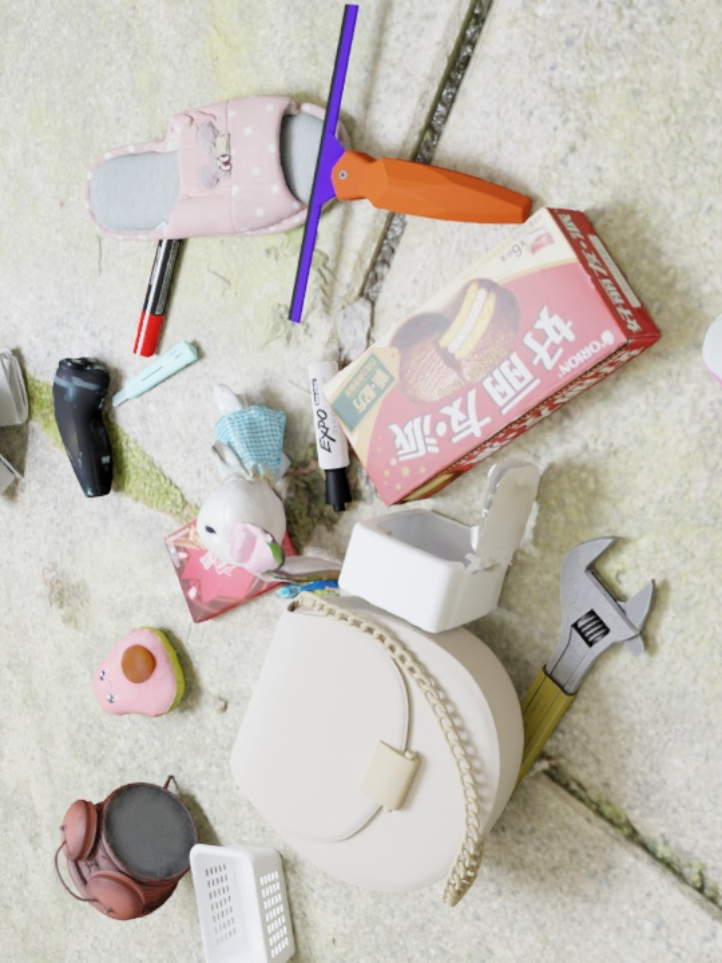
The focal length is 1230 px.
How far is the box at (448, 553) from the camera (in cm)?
91.1
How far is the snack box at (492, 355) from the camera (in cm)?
90.7
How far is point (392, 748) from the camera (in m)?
0.89
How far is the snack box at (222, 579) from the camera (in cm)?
112.3
